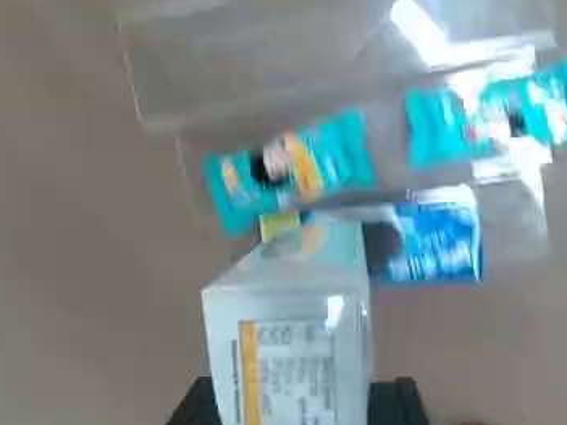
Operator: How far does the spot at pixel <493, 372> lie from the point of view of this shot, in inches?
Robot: 22.7in.
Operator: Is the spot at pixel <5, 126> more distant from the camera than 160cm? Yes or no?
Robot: No.
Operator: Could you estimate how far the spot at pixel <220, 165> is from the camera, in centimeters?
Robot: 47.2cm.
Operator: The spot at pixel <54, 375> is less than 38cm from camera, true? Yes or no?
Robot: No.
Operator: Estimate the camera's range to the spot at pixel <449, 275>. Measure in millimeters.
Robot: 486mm.
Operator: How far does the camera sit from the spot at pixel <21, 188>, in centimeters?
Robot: 65.2cm.
